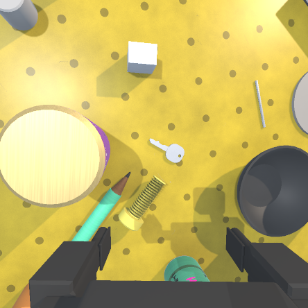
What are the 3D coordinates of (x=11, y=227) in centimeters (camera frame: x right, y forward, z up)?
(-17.4, 23.6, -9.0)

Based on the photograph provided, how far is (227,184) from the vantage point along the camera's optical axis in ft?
0.934

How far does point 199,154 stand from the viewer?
274mm

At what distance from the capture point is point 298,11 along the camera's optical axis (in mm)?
285

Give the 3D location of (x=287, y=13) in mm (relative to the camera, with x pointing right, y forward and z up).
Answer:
(181, 282, 191)

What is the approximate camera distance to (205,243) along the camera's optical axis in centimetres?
28.5

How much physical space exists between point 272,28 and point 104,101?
24.8 centimetres

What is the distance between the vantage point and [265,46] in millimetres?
280

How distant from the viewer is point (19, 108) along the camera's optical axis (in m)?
0.229

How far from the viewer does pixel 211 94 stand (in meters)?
0.271

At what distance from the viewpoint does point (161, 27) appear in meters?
0.252

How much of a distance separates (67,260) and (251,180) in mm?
268

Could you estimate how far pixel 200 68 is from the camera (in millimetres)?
265

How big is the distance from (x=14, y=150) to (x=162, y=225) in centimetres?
20.2

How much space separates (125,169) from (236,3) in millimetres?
260

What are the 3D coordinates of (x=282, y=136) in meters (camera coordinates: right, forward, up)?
(0.186, 0.295, 0.025)
